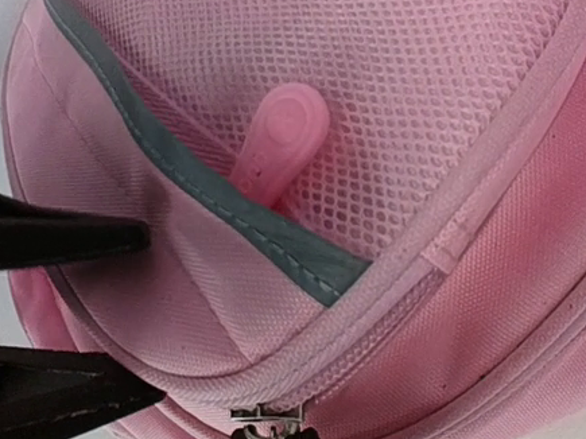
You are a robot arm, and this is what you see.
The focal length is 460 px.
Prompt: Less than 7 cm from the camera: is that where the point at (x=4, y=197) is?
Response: Nope

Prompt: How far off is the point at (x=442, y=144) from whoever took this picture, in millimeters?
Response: 72 mm

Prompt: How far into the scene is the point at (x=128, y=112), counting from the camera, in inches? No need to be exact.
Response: 4 in

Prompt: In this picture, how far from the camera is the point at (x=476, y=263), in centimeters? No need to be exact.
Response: 8 cm

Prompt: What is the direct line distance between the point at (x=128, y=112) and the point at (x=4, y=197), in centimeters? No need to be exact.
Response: 4 cm

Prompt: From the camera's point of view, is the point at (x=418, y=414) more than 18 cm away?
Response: Nope

